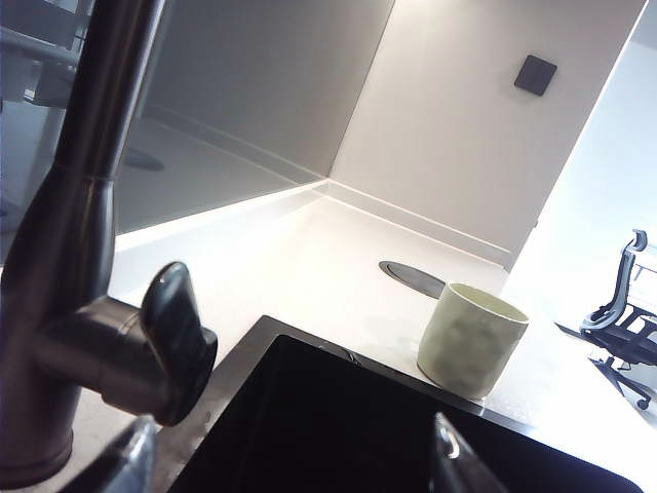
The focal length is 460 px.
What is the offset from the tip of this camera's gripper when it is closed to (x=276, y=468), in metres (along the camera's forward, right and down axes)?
(0.357, -0.049, 0.175)

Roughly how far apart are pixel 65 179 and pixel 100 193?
0.043 feet

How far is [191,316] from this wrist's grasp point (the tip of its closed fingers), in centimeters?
7.5

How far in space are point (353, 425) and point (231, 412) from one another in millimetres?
155

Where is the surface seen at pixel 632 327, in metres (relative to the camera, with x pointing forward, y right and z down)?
(3.116, 1.967, 0.529)

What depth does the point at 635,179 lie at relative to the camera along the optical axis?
10.821ft

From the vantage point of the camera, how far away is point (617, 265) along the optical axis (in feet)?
11.227

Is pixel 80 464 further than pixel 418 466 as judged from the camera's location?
No

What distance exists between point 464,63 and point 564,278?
8.926 feet

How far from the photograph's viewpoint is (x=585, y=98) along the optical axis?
4.014 ft

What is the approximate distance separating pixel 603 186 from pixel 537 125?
2.490 metres

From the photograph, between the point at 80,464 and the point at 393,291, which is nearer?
the point at 80,464

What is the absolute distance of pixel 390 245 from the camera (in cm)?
105.7

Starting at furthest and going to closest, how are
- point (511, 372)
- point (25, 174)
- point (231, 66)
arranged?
1. point (511, 372)
2. point (231, 66)
3. point (25, 174)

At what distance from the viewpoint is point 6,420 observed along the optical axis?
0.647 ft

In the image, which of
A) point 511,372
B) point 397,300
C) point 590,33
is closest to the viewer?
point 511,372

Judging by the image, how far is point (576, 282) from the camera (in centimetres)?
347.4

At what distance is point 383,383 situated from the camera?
1.431 ft

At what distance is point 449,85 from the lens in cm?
124.9

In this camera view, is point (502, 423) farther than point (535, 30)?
No

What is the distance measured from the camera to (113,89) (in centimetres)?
17.8

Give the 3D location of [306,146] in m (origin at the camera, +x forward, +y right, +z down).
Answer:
(0.954, -0.063, -0.208)

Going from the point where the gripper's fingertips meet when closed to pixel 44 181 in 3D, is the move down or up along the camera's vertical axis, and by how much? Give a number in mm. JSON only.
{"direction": "up", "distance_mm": 64}

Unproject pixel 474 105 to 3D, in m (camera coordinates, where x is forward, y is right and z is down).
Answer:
(1.252, 0.368, -0.382)

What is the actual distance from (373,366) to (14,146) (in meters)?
0.331

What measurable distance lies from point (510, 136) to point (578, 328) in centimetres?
270.5

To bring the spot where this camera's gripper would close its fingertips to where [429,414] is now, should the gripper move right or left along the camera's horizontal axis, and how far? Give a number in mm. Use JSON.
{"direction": "right", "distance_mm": 95}
